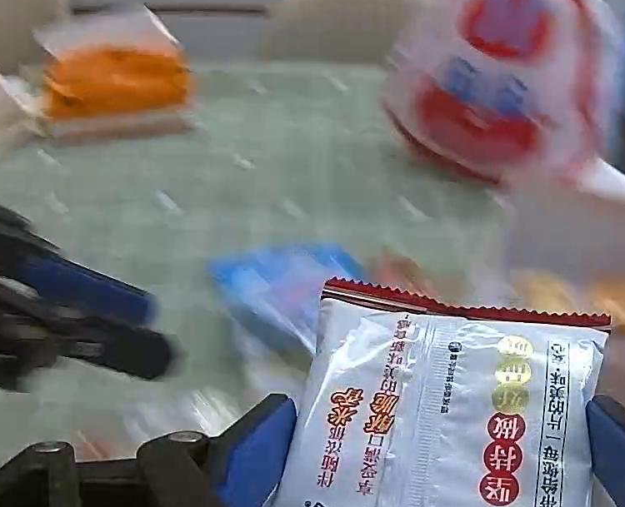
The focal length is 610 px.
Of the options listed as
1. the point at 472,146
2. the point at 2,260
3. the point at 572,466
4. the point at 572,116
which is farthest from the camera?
the point at 472,146

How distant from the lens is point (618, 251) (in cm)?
40.8

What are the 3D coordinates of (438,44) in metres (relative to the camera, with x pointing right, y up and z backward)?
(0.110, 0.191, -0.537)

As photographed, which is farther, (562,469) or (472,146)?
(472,146)

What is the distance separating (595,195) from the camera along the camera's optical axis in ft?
1.324

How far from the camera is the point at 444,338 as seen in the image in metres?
0.133

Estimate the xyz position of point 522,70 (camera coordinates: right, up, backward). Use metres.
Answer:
(0.176, 0.159, -0.497)

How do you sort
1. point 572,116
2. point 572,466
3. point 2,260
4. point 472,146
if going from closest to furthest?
1. point 572,466
2. point 2,260
3. point 572,116
4. point 472,146

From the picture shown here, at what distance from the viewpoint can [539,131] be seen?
506mm

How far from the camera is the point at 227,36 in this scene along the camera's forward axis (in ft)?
4.737

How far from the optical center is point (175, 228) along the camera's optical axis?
1.522ft

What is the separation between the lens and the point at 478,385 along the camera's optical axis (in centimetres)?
12.4

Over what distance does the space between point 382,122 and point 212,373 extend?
433mm

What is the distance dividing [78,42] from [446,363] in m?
0.598

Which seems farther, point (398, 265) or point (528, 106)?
point (528, 106)

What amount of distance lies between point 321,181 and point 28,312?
1.272 ft

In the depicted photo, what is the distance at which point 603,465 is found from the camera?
10.5 centimetres

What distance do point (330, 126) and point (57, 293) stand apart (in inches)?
18.48

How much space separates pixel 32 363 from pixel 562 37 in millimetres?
476

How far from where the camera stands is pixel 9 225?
0.234 metres

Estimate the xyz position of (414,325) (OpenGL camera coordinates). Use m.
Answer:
(0.023, -0.016, -0.137)

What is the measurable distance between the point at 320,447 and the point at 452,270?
0.324 metres

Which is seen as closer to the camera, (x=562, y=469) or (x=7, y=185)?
(x=562, y=469)
